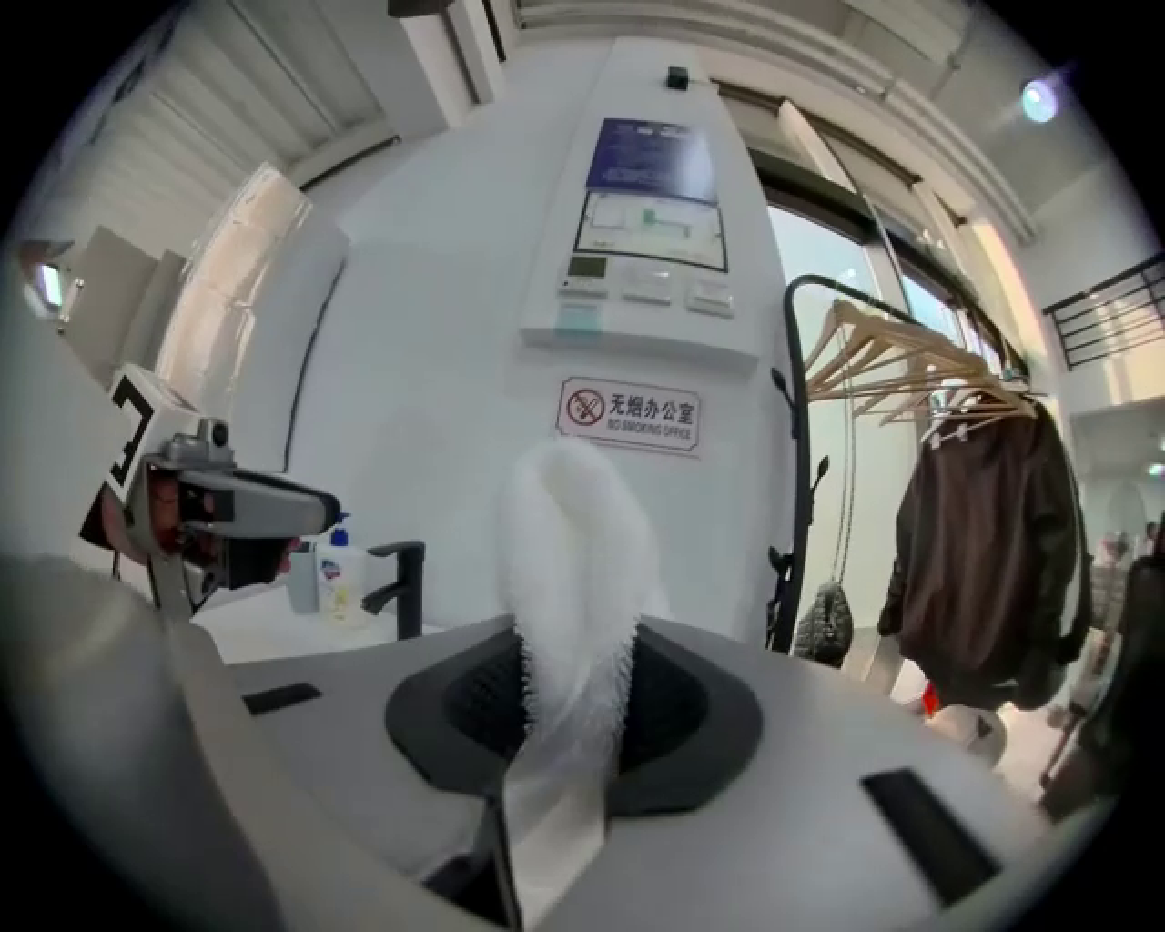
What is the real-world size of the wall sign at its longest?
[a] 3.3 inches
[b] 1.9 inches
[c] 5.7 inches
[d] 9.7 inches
[d] 9.7 inches

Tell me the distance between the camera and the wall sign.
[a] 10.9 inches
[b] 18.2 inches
[b] 18.2 inches

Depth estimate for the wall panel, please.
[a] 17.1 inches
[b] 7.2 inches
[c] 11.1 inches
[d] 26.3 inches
[a] 17.1 inches

